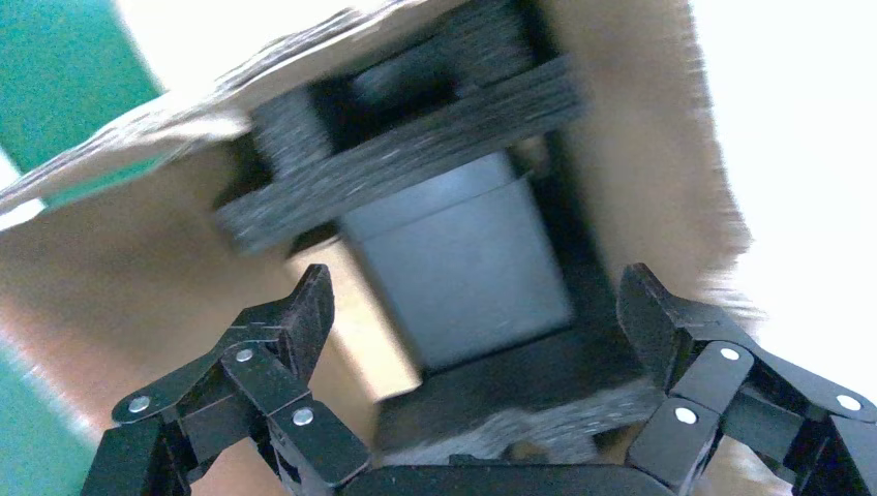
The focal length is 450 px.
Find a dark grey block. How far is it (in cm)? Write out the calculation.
Location: (464, 258)
Edge pixels: (380, 300), (545, 233)
Span in pixels = sqrt((545 - 380)^2 + (300 - 233)^2) = 178 px
Actual span: about 16.6 cm
Distance from the camera = focal length * actual span / span in pixels = 450 * 16.6 / 178 = 42.0 cm
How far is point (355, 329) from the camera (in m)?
0.421
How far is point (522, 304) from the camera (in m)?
0.424
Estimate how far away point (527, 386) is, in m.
0.381
